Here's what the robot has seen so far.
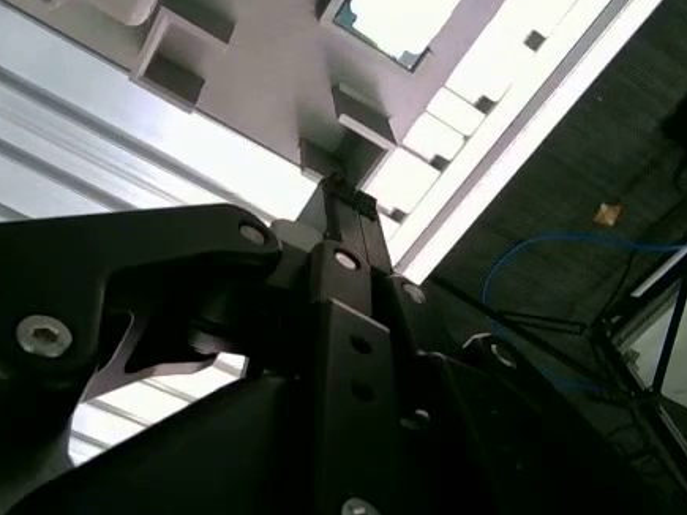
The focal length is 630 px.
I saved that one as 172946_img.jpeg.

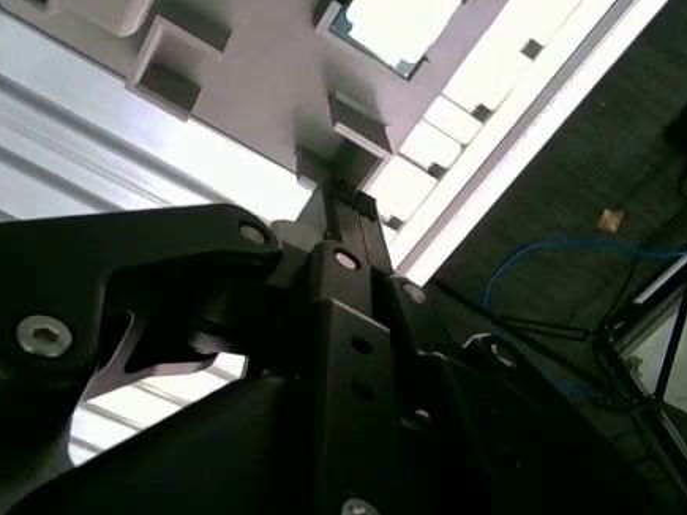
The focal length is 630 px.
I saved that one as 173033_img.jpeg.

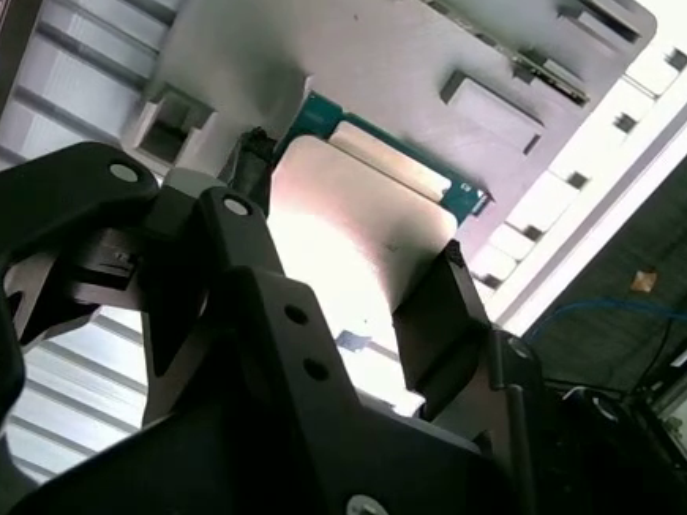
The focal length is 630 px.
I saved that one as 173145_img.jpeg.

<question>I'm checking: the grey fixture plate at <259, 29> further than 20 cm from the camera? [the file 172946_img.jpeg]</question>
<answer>yes</answer>
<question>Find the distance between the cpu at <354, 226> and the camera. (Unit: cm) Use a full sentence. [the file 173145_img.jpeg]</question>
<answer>Relative to the camera, the cpu at <354, 226> sits at a depth of 14.8 cm.</answer>
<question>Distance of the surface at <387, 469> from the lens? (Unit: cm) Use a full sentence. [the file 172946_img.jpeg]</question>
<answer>The surface at <387, 469> is at a depth of 7.6 cm.</answer>
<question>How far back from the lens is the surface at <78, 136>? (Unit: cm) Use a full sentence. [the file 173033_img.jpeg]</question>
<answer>The surface at <78, 136> has a depth from the camera of 33.6 cm.</answer>
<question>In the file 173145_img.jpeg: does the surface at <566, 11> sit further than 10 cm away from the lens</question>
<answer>yes</answer>
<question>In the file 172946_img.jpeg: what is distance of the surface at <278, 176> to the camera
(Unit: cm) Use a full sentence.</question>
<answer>The camera sees the surface at <278, 176> at a depth of 36.0 cm.</answer>
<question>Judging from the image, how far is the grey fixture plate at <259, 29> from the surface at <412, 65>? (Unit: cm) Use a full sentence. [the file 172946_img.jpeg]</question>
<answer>From the grey fixture plate at <259, 29> to the surface at <412, 65> it is 7.8 cm.</answer>
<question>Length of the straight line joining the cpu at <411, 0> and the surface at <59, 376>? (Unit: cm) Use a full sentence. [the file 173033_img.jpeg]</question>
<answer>The real-world distance between the cpu at <411, 0> and the surface at <59, 376> is approximately 26.6 cm.</answer>
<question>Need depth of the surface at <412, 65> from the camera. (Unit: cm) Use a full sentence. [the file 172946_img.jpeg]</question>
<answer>The photo places the surface at <412, 65> at a depth of 31.4 cm.</answer>
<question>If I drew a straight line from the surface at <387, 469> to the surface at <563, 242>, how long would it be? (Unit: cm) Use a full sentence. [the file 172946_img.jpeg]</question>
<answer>In the real scene, the surface at <387, 469> and the surface at <563, 242> are separated by 136.6 cm, point to point.</answer>
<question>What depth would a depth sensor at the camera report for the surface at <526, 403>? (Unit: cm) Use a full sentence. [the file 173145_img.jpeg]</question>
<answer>The scene depth at the surface at <526, 403> is 10.0 cm.</answer>
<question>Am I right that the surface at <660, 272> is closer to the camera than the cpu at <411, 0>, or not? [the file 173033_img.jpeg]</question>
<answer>no</answer>
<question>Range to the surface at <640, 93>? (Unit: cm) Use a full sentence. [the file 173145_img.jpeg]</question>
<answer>The range from the camera to the surface at <640, 93> is 35.3 cm.</answer>
